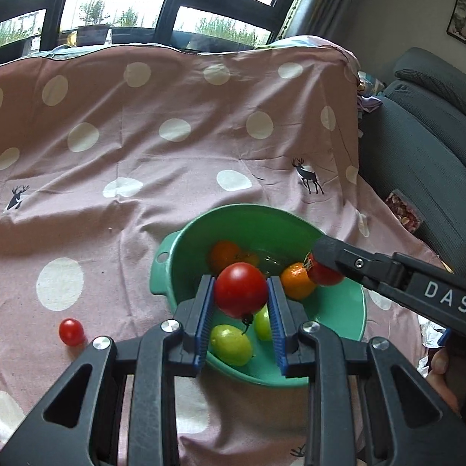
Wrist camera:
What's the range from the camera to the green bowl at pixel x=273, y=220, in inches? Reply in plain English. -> In camera coordinates, the green bowl at pixel x=273, y=220 has a depth of 11.2 inches.
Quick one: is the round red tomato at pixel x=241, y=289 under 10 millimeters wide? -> no
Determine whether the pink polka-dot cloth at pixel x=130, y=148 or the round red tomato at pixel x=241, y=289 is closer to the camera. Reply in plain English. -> Of the pink polka-dot cloth at pixel x=130, y=148 and the round red tomato at pixel x=241, y=289, the camera is closer to the round red tomato.
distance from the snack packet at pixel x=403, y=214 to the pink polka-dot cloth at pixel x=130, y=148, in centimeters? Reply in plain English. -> The straight-line distance between the snack packet at pixel x=403, y=214 and the pink polka-dot cloth at pixel x=130, y=148 is 66.1 centimeters.
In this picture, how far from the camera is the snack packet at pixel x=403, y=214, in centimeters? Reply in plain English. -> Along the camera's viewing axis, the snack packet at pixel x=403, y=214 is 50.7 centimeters out.
